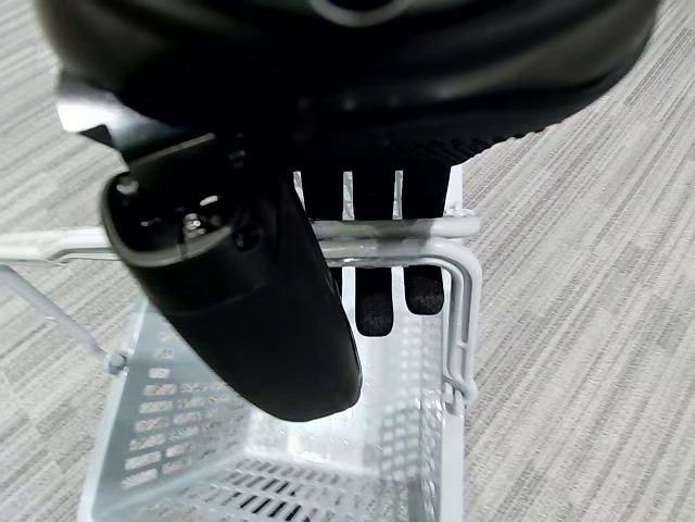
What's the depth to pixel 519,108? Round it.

5 cm

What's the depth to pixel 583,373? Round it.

60 cm

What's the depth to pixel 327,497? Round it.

37 cm

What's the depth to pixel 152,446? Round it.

29 cm

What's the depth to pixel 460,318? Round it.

14 cm

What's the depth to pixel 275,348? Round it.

7 cm

